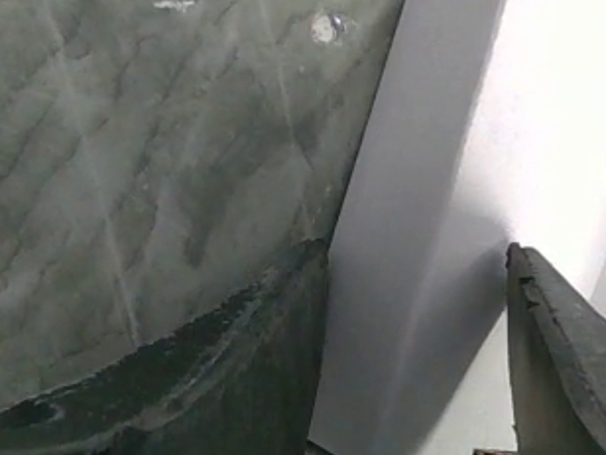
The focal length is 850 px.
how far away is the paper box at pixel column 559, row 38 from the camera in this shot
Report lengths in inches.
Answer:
Roughly 6.0 inches
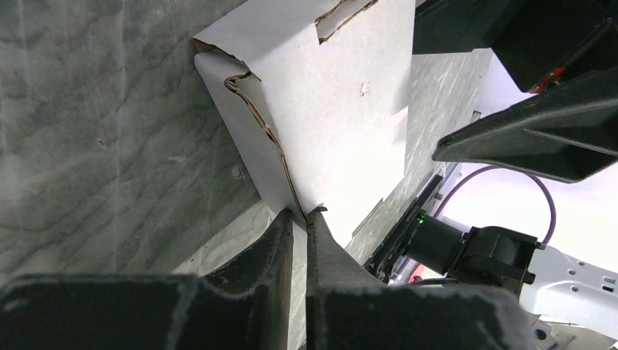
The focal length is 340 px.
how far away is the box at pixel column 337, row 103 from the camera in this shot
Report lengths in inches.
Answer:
Roughly 4.6 inches
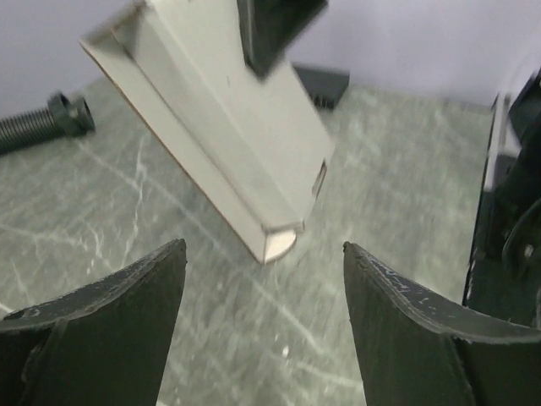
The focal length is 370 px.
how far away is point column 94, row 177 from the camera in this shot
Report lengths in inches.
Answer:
Roughly 20.0 inches
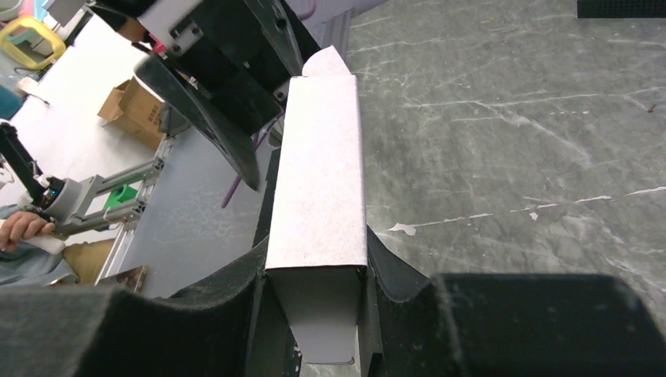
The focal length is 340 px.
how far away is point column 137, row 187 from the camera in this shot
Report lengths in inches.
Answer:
Roughly 34.1 inches
